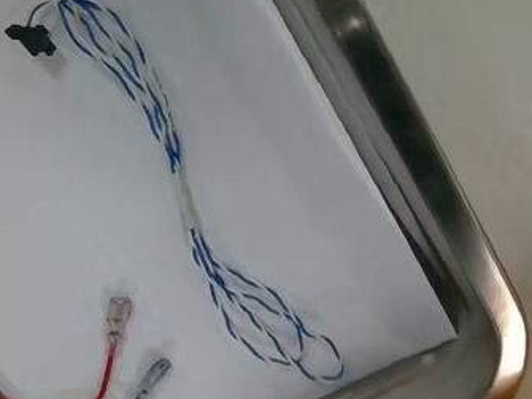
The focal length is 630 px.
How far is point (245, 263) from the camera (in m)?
0.23
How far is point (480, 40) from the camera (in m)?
0.21
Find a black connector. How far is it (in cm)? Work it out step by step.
Position in the image: (38, 38)
Edges: (16, 24), (53, 52)
Size in pixels = sqrt((53 - 16)^2 + (52 - 24)^2) = 46 px
Physical size ≈ 1.5 cm
Distance = focal length * physical size / size in pixels = 630 * 1.5 / 46 = 20.5 cm
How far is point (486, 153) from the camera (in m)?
0.22
